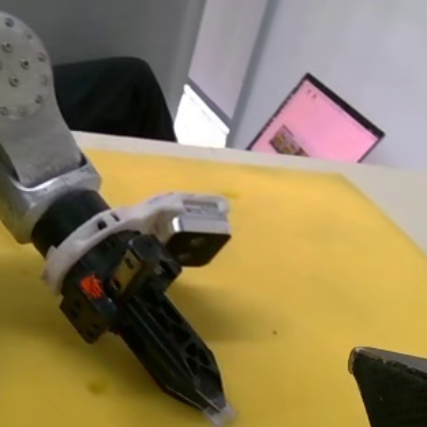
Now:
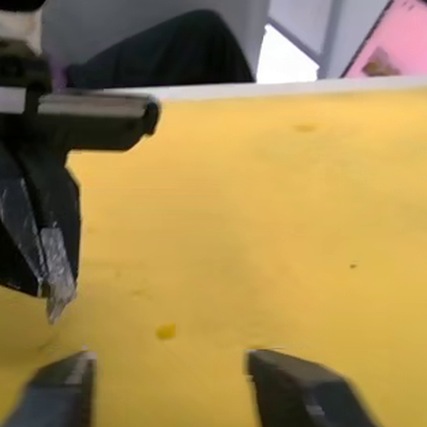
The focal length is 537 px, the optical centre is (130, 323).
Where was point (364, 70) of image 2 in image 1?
[272, 143]
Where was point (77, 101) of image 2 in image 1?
moved
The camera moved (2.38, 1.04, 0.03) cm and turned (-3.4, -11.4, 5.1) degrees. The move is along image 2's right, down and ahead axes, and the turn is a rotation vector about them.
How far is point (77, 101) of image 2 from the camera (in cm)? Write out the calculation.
In image 1: it moved, so can't triangulate
Depth by eye ≈ 17.2 cm
